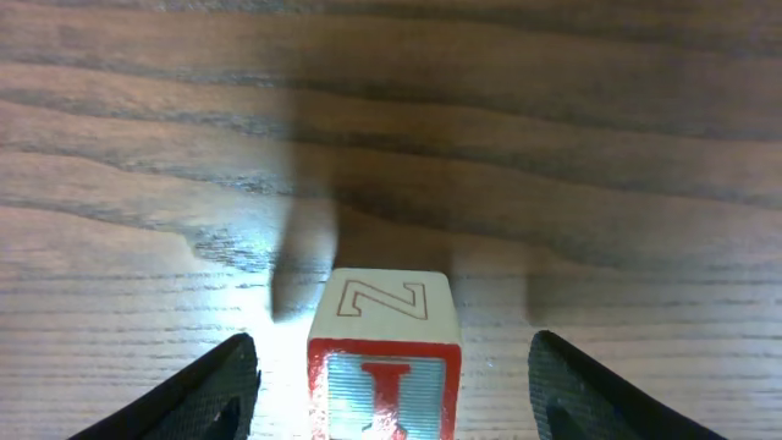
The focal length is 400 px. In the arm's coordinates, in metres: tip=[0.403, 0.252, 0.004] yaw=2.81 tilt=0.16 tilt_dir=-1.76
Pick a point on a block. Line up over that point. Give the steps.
Block: at (384, 344)
Where the gripper would land: (386, 363)
Error right in the picture ≈ 0.000 m
Error up in the picture ≈ 0.017 m
Picture right, in the arm's axes = (cos(yaw), sin(yaw)) = (cos(2.81), sin(2.81)) = (-0.946, 0.326)
Picture up, in the arm's axes = (-sin(yaw), cos(yaw)) = (-0.326, -0.946)
Move = error right × picture right + error up × picture up = 0.000 × (-0.946, 0.326) + 0.017 × (-0.326, -0.946) = (-0.006, -0.016) m
Goal = tip + move = (0.403, 0.252) + (-0.006, -0.016) = (0.397, 0.236) m
Length of the move = √((-0.006)² + (-0.016)²) = 0.017 m
Lined up already (within 0.02 m)? 0.017 < 0.02, so yes
